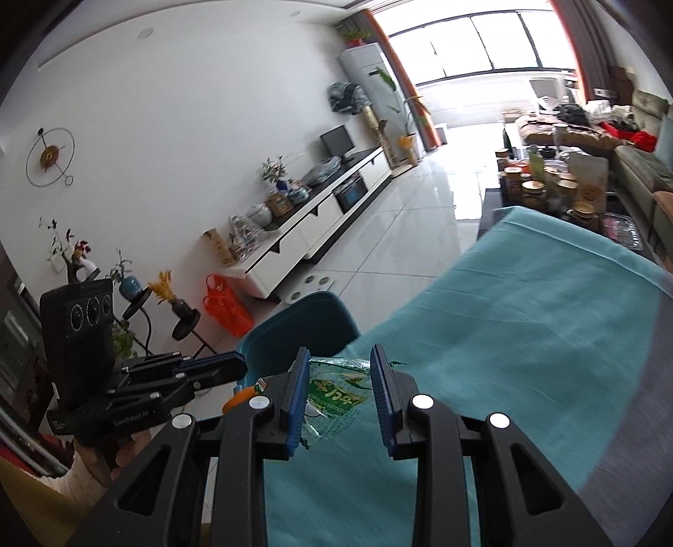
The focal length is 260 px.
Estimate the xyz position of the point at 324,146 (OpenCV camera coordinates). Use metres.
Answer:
(-0.151, -1.485, 2.357)

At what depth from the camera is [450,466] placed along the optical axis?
0.170 feet

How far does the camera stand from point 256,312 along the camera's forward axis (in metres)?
1.800

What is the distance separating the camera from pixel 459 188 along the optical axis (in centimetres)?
198.0

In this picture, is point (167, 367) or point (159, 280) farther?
point (159, 280)

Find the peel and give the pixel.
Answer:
[242,396]

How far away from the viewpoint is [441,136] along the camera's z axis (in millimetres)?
3027

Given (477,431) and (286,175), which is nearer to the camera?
(477,431)

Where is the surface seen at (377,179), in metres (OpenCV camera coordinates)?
(0.405, -1.159, 2.484)

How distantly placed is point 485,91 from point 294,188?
12.508 feet

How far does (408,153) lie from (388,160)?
1.091 ft

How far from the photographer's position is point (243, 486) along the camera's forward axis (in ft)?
0.149

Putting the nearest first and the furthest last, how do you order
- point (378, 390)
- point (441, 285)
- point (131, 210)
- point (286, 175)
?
1. point (378, 390)
2. point (441, 285)
3. point (131, 210)
4. point (286, 175)

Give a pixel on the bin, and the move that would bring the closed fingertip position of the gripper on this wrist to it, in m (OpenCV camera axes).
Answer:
(303, 320), offset (-0.062, 0.013, 0.311)

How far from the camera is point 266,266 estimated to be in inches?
65.48

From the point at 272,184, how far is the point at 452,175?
1724 millimetres

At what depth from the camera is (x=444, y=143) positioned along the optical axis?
3089 mm

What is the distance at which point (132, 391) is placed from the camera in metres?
0.122

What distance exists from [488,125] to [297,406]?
4.827 meters

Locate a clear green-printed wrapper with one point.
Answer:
[337,396]

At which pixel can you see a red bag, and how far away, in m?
(225, 307), 1.542 m
